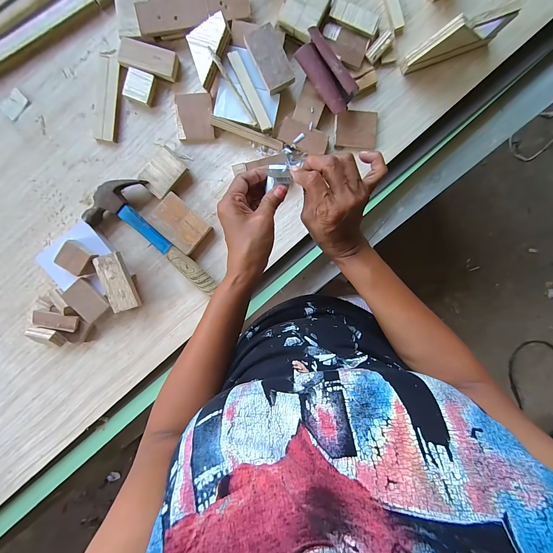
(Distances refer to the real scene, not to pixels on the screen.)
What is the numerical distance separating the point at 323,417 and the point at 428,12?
564 mm

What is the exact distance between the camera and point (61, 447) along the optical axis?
1.579ft

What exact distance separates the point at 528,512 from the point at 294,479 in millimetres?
115

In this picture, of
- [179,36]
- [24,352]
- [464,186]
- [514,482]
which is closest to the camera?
[514,482]

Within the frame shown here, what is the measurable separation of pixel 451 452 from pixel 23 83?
67.1cm

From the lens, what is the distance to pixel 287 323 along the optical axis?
0.314 metres

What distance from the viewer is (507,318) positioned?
49.42 inches

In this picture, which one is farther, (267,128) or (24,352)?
(24,352)

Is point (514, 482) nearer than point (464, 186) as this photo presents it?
Yes

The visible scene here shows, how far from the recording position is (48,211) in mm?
438

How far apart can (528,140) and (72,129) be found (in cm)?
156.4

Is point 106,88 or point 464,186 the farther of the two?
point 464,186

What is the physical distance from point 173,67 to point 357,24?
27.4 centimetres

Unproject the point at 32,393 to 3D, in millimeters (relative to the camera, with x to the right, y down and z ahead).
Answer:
(-420, 201, 471)

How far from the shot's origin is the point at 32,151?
43.1cm

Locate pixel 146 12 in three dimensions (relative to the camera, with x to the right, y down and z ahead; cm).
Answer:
(-18.2, -36.9, 38.4)

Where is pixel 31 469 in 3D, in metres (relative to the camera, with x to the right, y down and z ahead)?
(-0.431, 0.338, 0.482)

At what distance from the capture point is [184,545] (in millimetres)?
138

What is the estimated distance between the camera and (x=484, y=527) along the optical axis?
0.131 m

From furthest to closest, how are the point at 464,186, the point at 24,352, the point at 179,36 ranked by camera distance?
the point at 464,186 > the point at 24,352 > the point at 179,36

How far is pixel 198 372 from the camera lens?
0.293m

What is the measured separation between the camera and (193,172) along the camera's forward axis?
0.439m

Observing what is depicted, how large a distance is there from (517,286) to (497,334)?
235 millimetres
